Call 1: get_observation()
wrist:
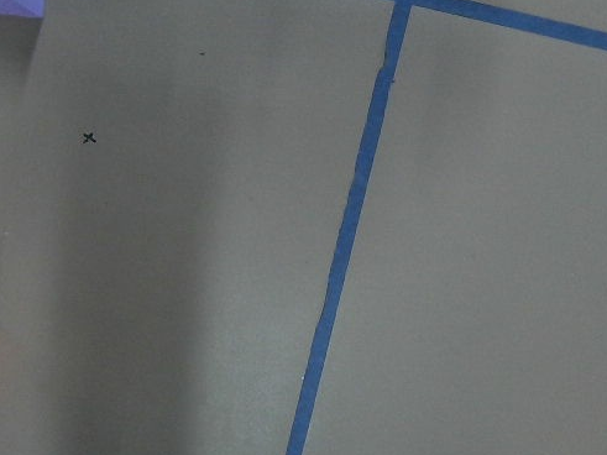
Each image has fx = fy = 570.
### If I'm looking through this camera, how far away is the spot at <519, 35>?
The spot at <519, 35> sits about 13.6 in away.

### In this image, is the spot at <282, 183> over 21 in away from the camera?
no

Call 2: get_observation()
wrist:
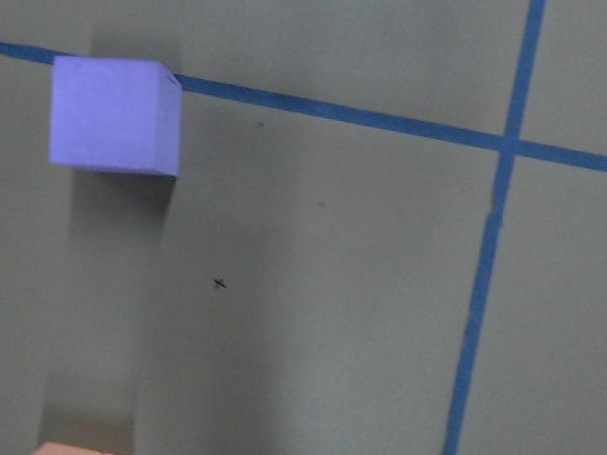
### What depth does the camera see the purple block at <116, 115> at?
Roughly 12.2 in from the viewpoint.

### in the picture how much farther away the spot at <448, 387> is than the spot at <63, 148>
The spot at <448, 387> is 2.6 in farther back.

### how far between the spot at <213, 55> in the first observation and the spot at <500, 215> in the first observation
Looks like 7.9 in.

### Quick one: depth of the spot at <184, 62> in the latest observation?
It's roughly 14.6 in from the lens.

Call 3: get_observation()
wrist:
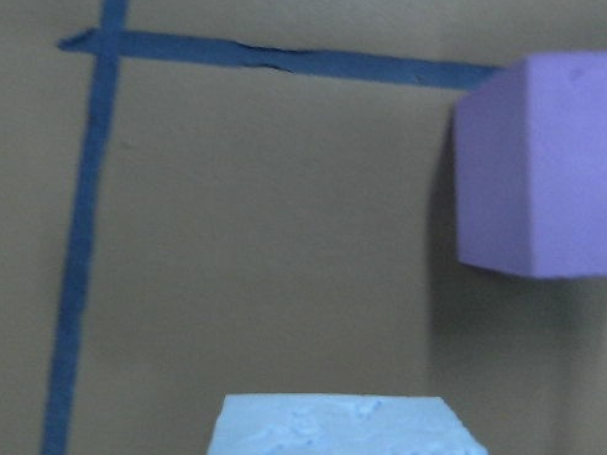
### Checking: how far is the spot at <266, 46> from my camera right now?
It's roughly 8.2 in from the lens.

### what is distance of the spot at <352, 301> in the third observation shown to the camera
The spot at <352, 301> in the third observation shown sits about 8.3 in away.

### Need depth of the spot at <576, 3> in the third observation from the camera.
It's 8.5 in away.

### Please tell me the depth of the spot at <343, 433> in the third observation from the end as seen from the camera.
Roughly 14.5 in from the viewpoint.

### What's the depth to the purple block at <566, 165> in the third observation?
Roughly 6.0 in.

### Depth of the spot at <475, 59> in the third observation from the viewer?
Roughly 8.4 in from the viewpoint.

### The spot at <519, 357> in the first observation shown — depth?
Its depth is about 14.5 in.

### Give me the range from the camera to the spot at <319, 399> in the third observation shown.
That's 5.2 in.

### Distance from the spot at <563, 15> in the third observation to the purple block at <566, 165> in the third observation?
They're about 3.6 in apart.

